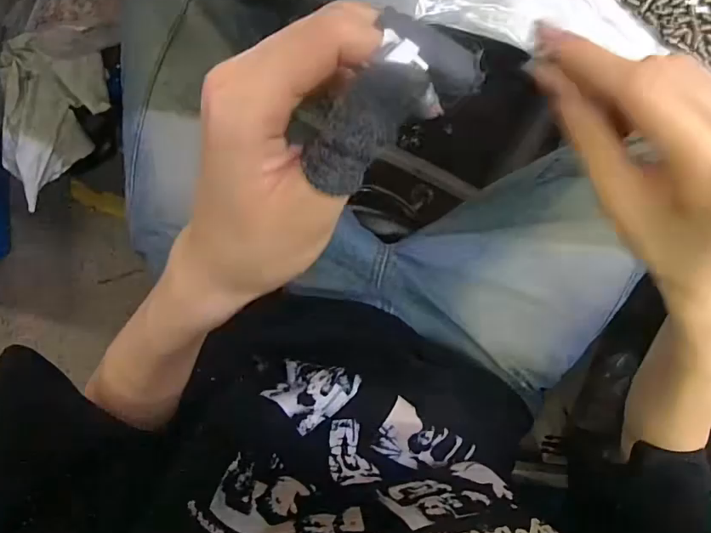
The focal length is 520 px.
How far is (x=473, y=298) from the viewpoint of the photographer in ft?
1.544

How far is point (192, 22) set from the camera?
41.5cm

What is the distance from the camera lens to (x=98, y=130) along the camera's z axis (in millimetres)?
720

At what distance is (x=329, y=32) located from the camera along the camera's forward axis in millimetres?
158

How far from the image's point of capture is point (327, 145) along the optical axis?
168mm

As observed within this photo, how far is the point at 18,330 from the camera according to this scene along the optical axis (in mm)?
1208

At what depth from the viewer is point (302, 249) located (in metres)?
0.200
